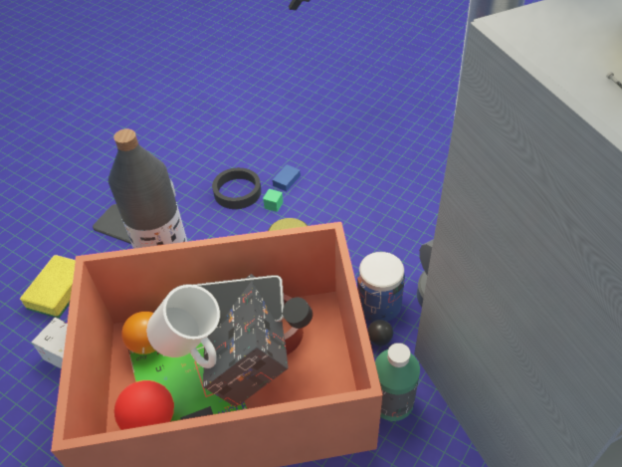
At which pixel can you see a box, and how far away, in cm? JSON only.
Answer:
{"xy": [245, 350], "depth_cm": 84.9}

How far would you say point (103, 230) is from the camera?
1.217 meters

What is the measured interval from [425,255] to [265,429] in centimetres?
37.6

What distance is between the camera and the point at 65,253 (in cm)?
119.4

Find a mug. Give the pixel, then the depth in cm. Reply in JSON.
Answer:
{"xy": [188, 320], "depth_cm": 93.2}

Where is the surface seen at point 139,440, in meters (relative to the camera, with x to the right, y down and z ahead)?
(-0.207, 0.251, 0.785)

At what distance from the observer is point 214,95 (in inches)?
58.95

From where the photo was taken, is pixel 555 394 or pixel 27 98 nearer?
pixel 555 394

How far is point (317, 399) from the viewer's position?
797 millimetres

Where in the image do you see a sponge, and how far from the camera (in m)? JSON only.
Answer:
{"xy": [51, 288], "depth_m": 1.102}

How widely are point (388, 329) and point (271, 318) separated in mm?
206

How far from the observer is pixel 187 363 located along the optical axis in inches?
39.97

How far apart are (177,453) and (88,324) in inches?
9.51

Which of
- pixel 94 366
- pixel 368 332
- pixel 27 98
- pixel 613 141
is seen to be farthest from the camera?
pixel 27 98

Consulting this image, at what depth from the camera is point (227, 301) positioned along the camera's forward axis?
0.948 meters

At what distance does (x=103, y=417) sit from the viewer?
37.69 inches

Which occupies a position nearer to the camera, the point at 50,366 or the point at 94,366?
the point at 94,366

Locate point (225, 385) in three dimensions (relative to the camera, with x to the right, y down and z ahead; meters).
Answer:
(-0.115, 0.206, 0.867)

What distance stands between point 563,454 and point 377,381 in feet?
0.778

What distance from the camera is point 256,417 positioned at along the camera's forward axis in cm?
78.8
